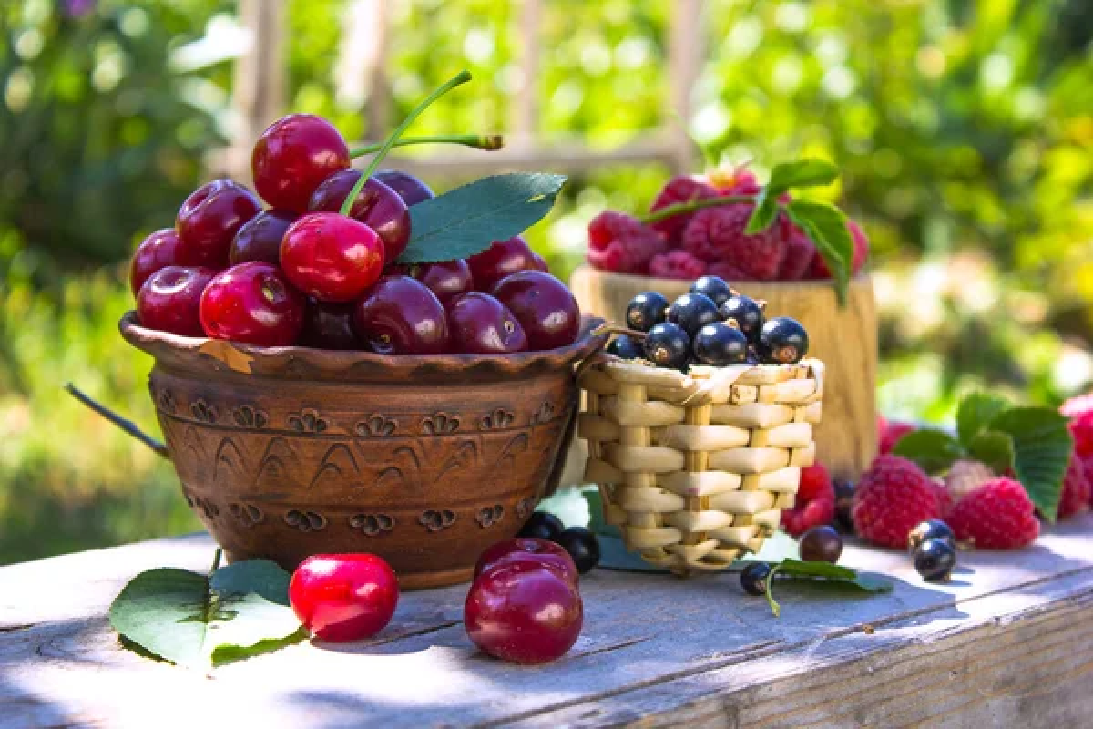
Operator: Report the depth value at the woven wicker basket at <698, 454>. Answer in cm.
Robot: I'd say 50.3 cm.
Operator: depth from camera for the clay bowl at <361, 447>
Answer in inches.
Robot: Depth: 18.6 in.
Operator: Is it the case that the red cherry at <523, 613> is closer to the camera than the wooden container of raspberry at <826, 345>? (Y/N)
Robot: Y.
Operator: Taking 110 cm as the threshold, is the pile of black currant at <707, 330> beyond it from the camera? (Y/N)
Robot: N.
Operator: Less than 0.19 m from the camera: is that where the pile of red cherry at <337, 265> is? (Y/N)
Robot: N.
